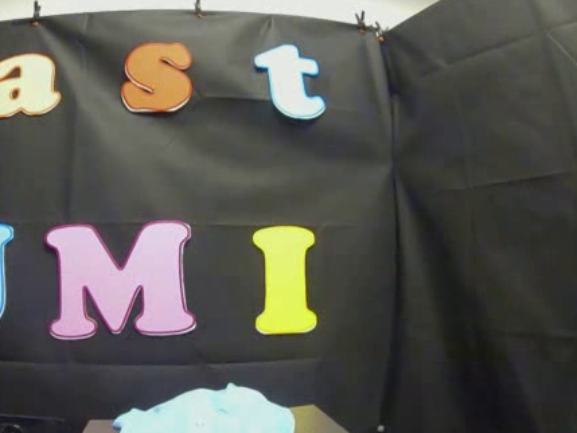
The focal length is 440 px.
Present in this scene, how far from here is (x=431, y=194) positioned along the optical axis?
45.27 inches

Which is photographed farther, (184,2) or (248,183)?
(184,2)

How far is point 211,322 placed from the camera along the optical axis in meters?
1.012

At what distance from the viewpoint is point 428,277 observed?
1.111 metres

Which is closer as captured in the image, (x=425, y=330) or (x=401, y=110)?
(x=425, y=330)

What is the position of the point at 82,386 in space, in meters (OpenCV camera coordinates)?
(-0.465, 0.450, 0.865)

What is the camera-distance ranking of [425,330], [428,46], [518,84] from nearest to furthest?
[518,84], [425,330], [428,46]

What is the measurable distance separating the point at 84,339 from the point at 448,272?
910 millimetres

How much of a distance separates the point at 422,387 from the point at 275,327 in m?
0.436

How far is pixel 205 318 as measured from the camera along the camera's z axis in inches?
39.77

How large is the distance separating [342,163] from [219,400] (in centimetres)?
84.8

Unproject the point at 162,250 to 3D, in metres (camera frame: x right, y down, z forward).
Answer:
(-0.304, 0.093, 1.029)

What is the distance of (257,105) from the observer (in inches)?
48.80

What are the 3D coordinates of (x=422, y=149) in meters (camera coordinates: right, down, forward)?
(0.385, -0.219, 1.200)

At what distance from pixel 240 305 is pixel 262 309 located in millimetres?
58

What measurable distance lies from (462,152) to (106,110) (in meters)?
0.943

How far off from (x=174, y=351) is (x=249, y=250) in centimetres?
33.9

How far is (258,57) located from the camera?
4.245 ft

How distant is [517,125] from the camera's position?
0.922 m

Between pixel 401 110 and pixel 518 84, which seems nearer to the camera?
pixel 518 84

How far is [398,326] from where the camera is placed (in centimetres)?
113.9

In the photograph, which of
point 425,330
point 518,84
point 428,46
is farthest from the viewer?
point 428,46

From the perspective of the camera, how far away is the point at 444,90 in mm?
1147
